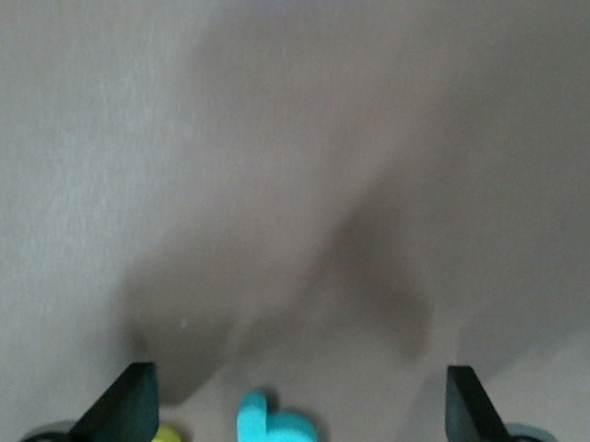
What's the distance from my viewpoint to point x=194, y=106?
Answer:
13.6 centimetres
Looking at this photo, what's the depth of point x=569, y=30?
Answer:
12.8 centimetres
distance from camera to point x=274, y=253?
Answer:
14.7 centimetres
